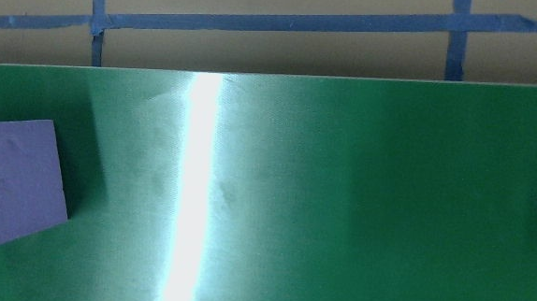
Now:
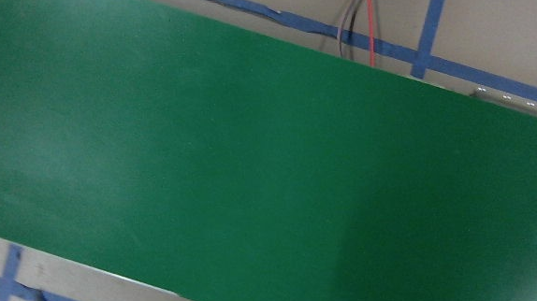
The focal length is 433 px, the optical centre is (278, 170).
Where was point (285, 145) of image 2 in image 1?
out of view
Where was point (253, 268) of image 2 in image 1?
out of view
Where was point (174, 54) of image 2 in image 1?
out of view
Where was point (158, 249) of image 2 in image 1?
out of view
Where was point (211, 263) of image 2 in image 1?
out of view
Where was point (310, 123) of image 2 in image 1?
out of view
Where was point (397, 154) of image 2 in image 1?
out of view
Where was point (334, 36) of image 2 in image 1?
out of view
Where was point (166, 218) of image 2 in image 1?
out of view
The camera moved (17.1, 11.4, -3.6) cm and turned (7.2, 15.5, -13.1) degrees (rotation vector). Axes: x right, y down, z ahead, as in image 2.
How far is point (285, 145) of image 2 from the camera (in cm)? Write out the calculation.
Match in image 1: out of view, so can't triangulate
Depth ≈ 23.9 cm
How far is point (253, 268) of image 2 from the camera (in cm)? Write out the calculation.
Match in image 1: out of view, so can't triangulate
Depth ≈ 23.4 cm
